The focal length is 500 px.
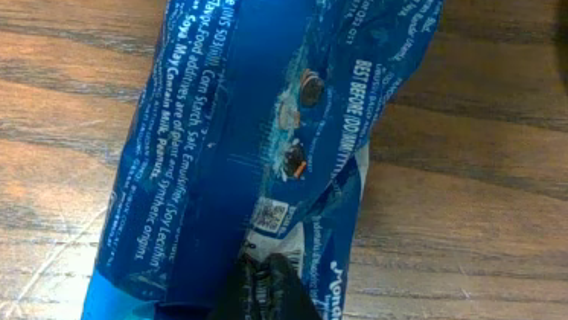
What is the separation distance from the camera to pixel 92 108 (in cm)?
11.1

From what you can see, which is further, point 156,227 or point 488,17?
point 488,17

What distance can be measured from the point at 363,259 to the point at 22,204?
8.2cm

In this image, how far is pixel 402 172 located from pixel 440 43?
0.100 ft

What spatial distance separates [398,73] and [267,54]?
0.084 ft

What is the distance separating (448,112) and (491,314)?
0.049 metres

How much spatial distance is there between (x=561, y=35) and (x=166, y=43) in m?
0.088

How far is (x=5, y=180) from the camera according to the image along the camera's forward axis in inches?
4.45

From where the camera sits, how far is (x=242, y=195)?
0.288 feet

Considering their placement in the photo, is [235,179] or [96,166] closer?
[235,179]

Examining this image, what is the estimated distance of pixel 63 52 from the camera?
4.30 inches

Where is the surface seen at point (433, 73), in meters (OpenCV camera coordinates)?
(0.034, -0.020, 0.114)

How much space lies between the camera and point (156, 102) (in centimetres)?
8.6

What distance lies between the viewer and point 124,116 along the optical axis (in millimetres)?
112

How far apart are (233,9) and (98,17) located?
0.148ft

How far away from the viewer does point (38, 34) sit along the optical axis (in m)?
0.108

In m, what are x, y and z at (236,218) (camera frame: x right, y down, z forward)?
(-0.009, 0.010, 0.089)

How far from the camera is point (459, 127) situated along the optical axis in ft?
0.379

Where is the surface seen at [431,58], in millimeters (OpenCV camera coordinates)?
(33, -23, 113)

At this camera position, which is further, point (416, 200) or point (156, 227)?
point (416, 200)

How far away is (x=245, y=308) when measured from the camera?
0.077 m
